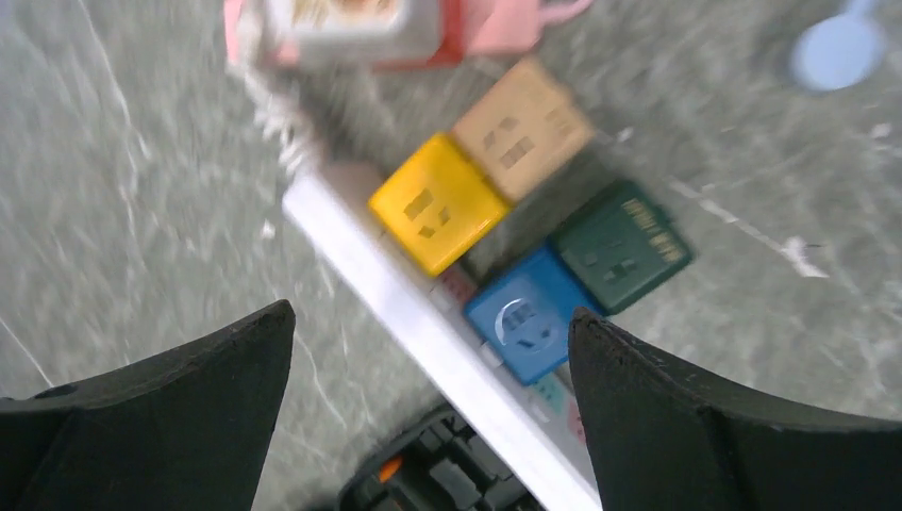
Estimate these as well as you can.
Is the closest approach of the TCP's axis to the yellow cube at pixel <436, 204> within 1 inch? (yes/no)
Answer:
No.
